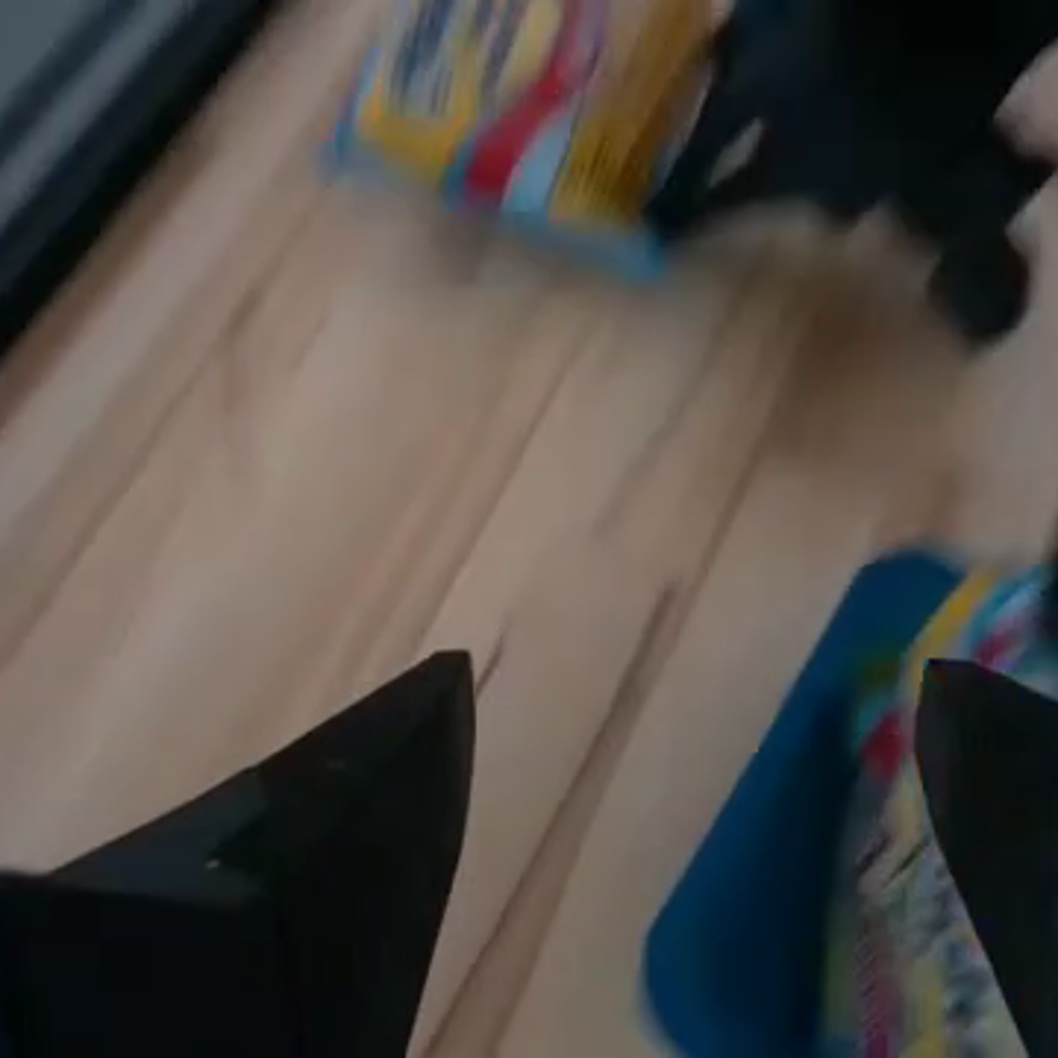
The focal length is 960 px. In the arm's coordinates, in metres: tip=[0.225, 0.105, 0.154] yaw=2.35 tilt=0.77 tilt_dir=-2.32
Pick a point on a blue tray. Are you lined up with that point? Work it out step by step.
Blue tray: at (750, 839)
Where the gripper would land if it went straight down: (689, 854)
Offset right in the picture ≈ 0.017 m
Offset up in the picture ≈ 0.004 m
Picture right, in the arm's axes = (cos(yaw), sin(yaw)) = (cos(2.35), sin(2.35)) = (-0.703, 0.711)
Picture up, in the arm's axes = (-sin(yaw), cos(yaw)) = (-0.711, -0.703)
Move = offset right × picture right + offset up × picture up = 0.017 × (-0.703, 0.711) + 0.004 × (-0.711, -0.703) = (-0.015, 0.009) m
Target = tip + move = (0.225, 0.105) + (-0.015, 0.009) = (0.210, 0.114) m
Length of the move = √((-0.015)² + 0.009²) = 0.017 m
Lined up (within 0.02 m)? 0.017 < 0.02, so yes
